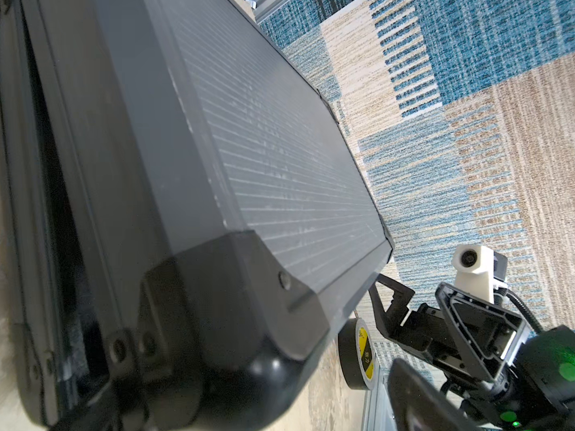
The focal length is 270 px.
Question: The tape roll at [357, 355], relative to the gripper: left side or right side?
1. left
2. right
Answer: 2

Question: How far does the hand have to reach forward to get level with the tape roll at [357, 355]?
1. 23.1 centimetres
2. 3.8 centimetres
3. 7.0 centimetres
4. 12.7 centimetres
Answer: 1

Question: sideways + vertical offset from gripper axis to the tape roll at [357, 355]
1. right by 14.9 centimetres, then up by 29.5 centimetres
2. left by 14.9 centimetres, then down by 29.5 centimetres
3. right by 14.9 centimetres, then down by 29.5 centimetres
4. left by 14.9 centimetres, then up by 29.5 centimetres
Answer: 3

